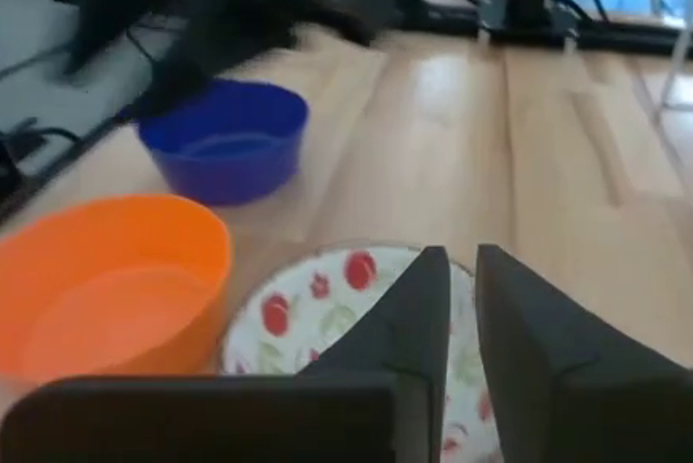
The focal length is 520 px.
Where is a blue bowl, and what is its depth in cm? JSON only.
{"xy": [223, 143], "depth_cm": 42.2}
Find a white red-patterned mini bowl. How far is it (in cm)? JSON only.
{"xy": [304, 308], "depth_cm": 24.3}
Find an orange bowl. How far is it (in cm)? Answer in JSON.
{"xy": [88, 300], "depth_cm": 28.2}
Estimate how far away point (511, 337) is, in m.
0.08
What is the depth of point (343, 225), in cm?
35.1
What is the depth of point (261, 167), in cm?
34.5
